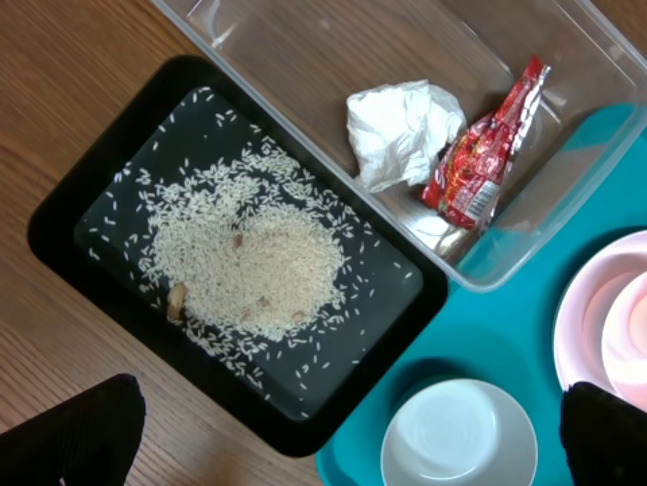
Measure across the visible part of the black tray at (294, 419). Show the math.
True span ≈ 27.7 cm
Edge pixels: (100, 139), (377, 378)
Span in the image = √((377 − 100)² + (378 − 139)²) = 366 px
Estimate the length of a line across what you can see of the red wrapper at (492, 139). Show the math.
True span ≈ 13.4 cm
Edge pixels: (448, 220), (538, 59)
Span in the image = √((538 − 448)² + (220 − 59)²) = 184 px
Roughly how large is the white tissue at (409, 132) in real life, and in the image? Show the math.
True span ≈ 8.5 cm
Edge pixels: (351, 143), (464, 122)
Span in the image = √((464 − 351)² + (143 − 122)²) = 115 px
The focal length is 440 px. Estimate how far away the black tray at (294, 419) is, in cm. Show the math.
Distance = focal length × true span / span in the image = 440 × 27.7 / 366 = 33.3 cm
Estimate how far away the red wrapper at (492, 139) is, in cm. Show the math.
Distance = focal length × true span / span in the image = 440 × 13.4 / 184 = 32.0 cm
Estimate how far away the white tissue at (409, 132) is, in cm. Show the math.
Distance = focal length × true span / span in the image = 440 × 8.5 / 115 = 32.5 cm
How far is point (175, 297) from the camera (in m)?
0.354
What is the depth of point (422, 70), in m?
0.359
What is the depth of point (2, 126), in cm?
34.5
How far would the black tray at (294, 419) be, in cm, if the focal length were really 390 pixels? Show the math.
Distance = focal length × true span / span in the image = 390 × 27.7 / 366 = 29.5 cm
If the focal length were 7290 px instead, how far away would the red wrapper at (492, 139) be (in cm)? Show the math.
Distance = focal length × true span / span in the image = 7290 × 13.4 / 184 = 530.9 cm
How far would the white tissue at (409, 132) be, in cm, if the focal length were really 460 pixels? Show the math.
Distance = focal length × true span / span in the image = 460 × 8.5 / 115 = 34.0 cm
